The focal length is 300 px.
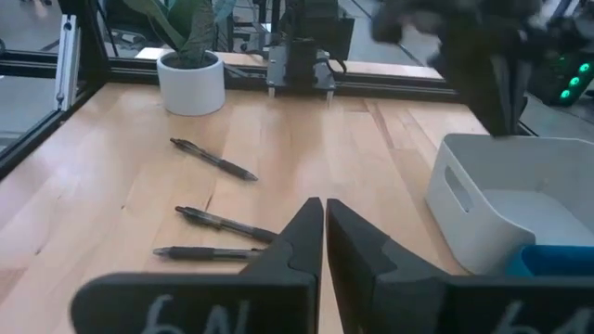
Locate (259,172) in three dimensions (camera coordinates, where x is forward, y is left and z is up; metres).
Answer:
(0.381, 0.047, -0.007)

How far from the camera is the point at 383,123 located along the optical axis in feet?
1.662

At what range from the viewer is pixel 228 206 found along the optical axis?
1.088ft

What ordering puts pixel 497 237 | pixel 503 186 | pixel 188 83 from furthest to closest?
pixel 188 83 > pixel 503 186 > pixel 497 237

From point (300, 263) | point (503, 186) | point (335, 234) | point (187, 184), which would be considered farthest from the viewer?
point (503, 186)

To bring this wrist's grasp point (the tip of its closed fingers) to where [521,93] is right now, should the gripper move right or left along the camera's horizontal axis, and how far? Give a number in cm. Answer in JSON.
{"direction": "right", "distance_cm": 16.1}

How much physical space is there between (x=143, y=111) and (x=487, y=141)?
48.5 cm

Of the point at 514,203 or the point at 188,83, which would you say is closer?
the point at 514,203

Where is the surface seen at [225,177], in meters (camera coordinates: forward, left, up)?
(0.367, 0.087, -0.014)

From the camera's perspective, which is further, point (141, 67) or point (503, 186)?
point (141, 67)

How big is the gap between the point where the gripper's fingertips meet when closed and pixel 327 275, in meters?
0.187

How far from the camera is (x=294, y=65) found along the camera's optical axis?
1.754ft

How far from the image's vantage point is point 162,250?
278 mm

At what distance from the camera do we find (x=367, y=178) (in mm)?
390

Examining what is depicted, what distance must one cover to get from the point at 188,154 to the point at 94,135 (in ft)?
0.459

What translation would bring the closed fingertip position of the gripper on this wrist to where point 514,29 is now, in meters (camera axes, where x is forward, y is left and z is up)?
(0.102, -0.146, 0.117)

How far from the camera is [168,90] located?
451mm

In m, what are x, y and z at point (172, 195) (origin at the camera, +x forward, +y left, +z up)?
(0.337, 0.140, -0.033)

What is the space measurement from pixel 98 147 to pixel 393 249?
431 mm

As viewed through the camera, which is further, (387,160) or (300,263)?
(387,160)

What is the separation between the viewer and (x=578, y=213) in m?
0.355

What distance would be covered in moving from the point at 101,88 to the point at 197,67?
196 mm

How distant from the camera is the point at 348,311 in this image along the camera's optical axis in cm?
7.9

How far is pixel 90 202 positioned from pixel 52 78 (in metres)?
0.347

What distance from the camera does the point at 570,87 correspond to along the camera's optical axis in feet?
8.759

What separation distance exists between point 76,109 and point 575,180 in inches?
27.94

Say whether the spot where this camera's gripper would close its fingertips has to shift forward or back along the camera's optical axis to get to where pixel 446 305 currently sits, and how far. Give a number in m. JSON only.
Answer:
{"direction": "back", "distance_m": 0.072}
